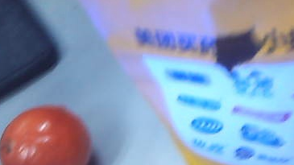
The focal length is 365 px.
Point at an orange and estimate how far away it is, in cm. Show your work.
Position in the image: (44, 150)
Edges: (0, 161), (89, 138)
Apparent size = sqrt((89 - 0)**2 + (161 - 138)**2) = 92 px
Physical size ~ 7.5 cm
Depth = focal length * physical size / apparent size = 365 * 7.5 / 92 = 29.8 cm
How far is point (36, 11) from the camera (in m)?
0.54
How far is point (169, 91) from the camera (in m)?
0.16
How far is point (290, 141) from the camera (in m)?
0.16
